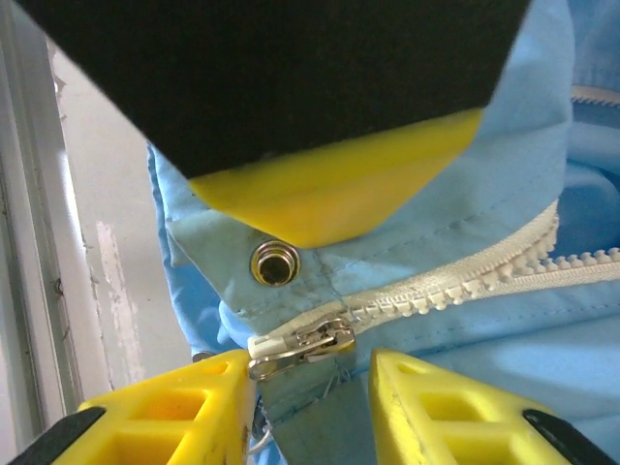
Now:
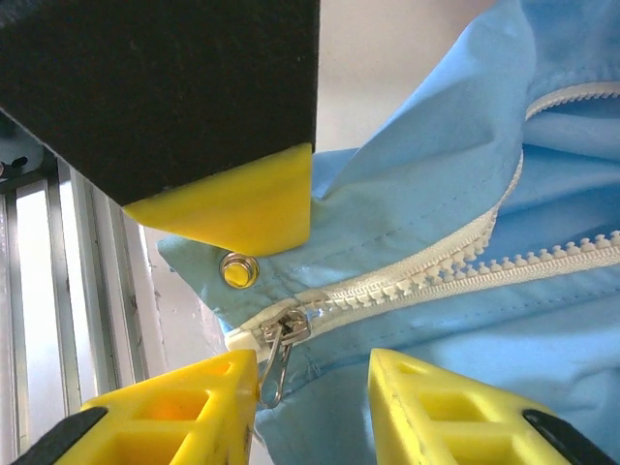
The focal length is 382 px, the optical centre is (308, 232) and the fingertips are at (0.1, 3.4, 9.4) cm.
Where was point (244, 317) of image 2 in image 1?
[275, 322]
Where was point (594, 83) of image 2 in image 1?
[584, 87]
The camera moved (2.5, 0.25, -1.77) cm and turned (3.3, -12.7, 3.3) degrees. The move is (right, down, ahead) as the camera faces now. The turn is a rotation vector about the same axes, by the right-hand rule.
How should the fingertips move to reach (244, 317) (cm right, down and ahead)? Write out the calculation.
Same point in image 1: (275, 322)
Lens distortion: small
With the camera's turn undone = (275, 322) rotated by (-3.3, 12.7, -3.3) degrees = (366, 346)
Parallax in x = 366 - 244 = 122 px
Pixels from centre = 366 - 308 = 58 px
Depth = (focal length · move right - pixels from centre · move ahead) / parallax = (382 · 2.5 - 58 · (-1.77)) / 122 = (955 - (-102.66)) / 122 = 1057.66 / 122 = 8.7 cm
Right of the camera = (x - centre x) · depth / focal length = (244 - 308) · 8.7 / 382 = -1.5 cm
Down from the camera = (y - centre y) · depth / focal length = (317 - 232) · 8.7 / 382 = 1.9 cm
From the fingertips = (right, down, depth) - fingertips = (-1.5, 1.9, 8.7) - (0.1, 3.4, 9.4) = (-1.6, -1.5, -0.7) cm
Between the fingers? maybe
